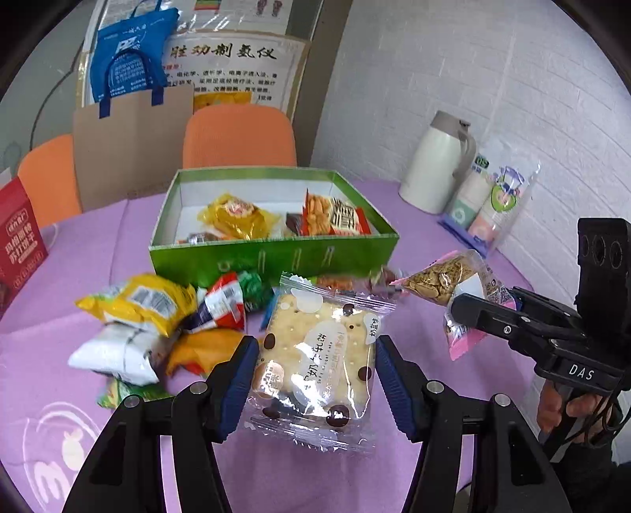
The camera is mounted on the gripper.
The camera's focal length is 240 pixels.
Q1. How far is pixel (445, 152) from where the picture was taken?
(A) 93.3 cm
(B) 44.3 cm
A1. (B) 44.3 cm

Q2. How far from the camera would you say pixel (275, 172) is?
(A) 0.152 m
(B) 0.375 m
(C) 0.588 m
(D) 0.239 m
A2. (B) 0.375 m

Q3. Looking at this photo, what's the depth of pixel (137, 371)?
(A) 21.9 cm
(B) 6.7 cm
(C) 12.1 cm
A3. (C) 12.1 cm

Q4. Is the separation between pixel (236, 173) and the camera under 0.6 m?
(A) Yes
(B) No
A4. (A) Yes

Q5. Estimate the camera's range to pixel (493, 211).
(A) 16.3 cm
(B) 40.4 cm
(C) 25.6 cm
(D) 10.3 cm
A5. (B) 40.4 cm

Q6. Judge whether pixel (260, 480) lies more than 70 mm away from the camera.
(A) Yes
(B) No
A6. (A) Yes

